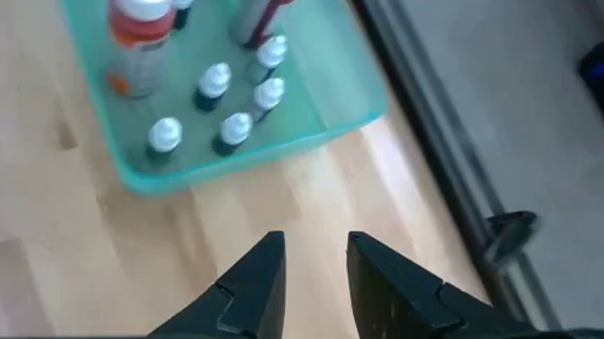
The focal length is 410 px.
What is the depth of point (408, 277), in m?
0.08
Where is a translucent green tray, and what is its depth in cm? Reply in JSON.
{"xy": [333, 100], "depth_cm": 34.1}
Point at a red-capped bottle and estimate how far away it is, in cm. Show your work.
Pixel: (141, 6)
Edge pixels: (110, 28), (170, 29)
Span in pixels = √((170 − 110)² + (29 − 28)²) = 60 px
Real span ≈ 3.2 cm
Depth = focal length × real span ÷ span in pixels = 410 × 3.2 ÷ 60 = 21.9 cm
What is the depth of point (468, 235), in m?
0.36
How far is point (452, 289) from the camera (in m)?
0.07
